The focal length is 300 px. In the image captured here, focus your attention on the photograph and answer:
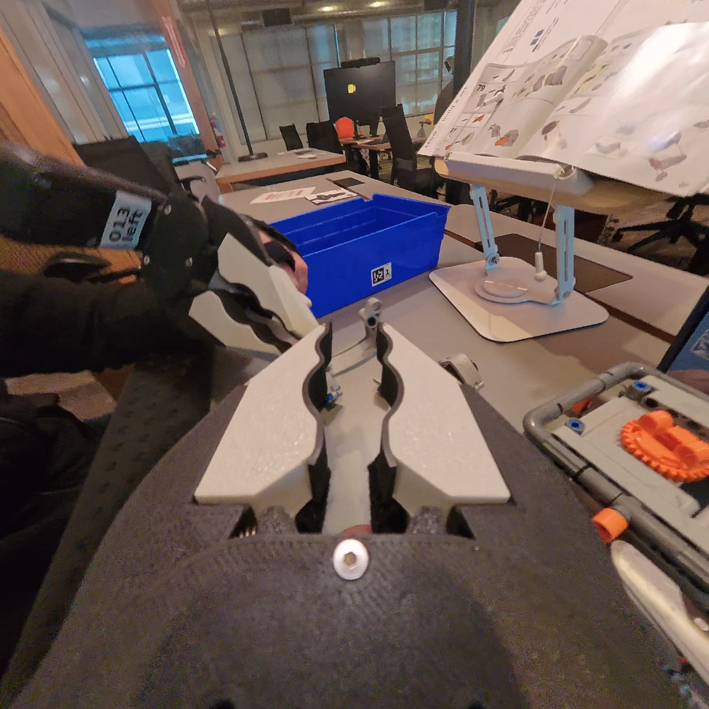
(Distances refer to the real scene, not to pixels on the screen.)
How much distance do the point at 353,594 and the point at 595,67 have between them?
1.488 ft

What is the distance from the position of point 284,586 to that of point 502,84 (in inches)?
22.36

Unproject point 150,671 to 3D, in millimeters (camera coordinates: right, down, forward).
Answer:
(-26, 41, 38)

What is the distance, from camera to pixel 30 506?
0.851 feet

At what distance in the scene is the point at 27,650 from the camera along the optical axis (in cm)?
17.3

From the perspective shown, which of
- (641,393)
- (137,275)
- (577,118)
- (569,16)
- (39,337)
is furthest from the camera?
(137,275)

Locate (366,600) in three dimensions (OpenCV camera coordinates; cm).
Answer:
(0.2, 3.7, 4.5)

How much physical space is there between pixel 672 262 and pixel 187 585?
2734mm

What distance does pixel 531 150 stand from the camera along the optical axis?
297mm

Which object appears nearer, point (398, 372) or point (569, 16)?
point (398, 372)

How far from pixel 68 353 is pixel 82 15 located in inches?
266.10

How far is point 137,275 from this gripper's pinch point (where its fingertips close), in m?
0.606

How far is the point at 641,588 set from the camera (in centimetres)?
9.9

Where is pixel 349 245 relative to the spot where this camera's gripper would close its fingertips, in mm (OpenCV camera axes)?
(-7, -138, 262)

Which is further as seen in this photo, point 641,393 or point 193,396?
point 193,396

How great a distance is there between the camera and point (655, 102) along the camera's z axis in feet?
0.759

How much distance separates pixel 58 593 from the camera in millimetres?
194

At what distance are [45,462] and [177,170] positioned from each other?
19.496 feet

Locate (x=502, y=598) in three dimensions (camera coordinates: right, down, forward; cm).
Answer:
(2.2, 3.7, 4.5)

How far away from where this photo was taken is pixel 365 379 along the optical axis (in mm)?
346

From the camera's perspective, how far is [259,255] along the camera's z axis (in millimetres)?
188

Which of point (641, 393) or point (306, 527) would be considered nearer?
point (641, 393)

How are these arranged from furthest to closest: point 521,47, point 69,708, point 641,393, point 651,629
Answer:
point 521,47 → point 641,393 → point 651,629 → point 69,708

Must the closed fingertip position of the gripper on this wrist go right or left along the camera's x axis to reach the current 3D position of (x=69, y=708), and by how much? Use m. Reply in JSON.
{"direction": "left", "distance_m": 0.035}

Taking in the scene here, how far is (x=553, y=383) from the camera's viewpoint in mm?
307

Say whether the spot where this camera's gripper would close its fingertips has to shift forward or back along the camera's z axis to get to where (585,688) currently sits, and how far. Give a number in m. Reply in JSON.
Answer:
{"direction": "back", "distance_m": 0.115}

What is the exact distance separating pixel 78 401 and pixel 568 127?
2.087m
